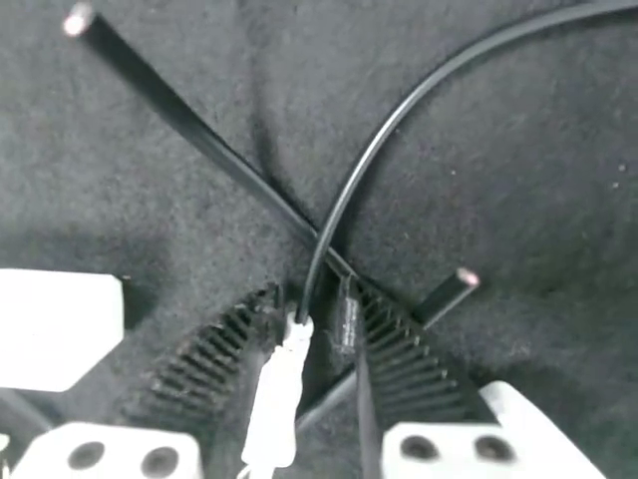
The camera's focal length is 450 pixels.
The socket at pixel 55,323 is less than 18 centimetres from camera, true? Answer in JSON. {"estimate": true}
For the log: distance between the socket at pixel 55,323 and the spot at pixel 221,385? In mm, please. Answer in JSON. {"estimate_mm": 44}
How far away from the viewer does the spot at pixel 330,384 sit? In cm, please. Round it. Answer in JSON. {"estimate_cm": 13}
